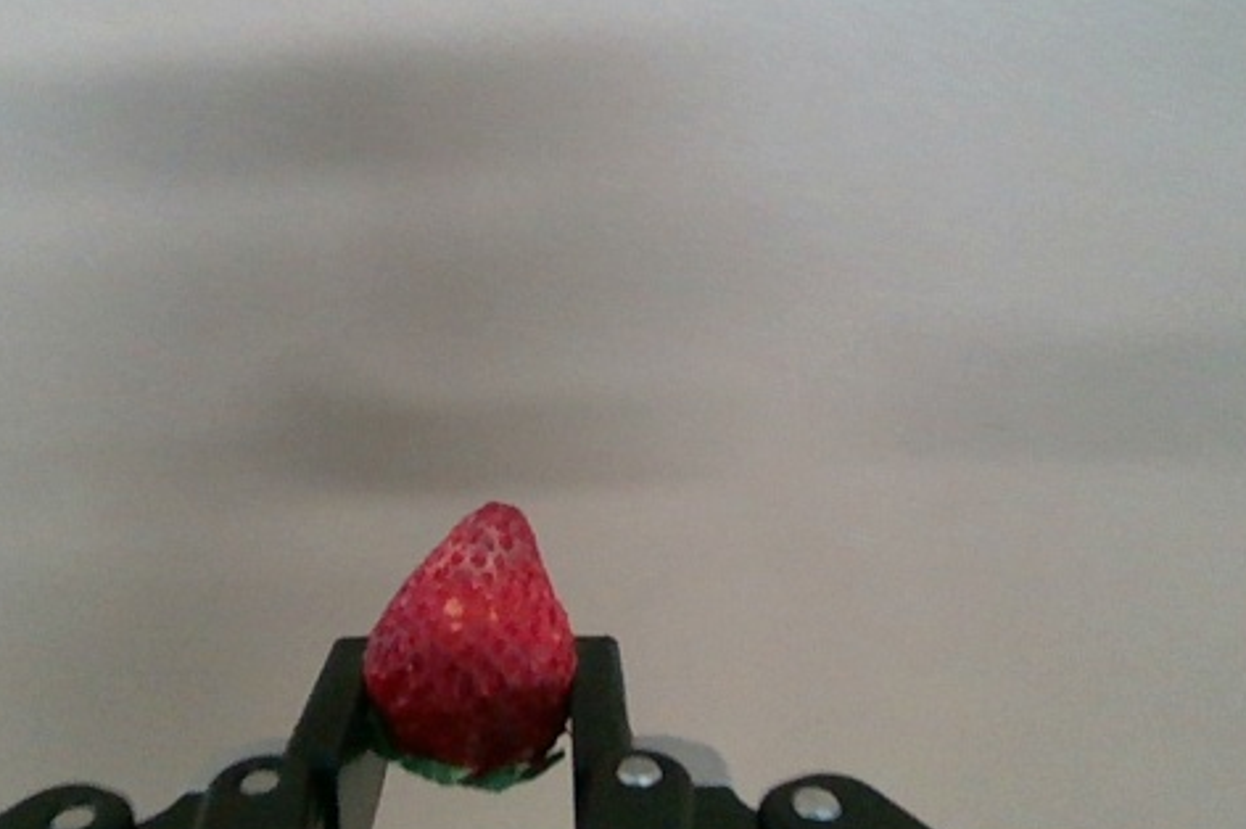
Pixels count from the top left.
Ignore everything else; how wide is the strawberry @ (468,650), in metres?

0.03

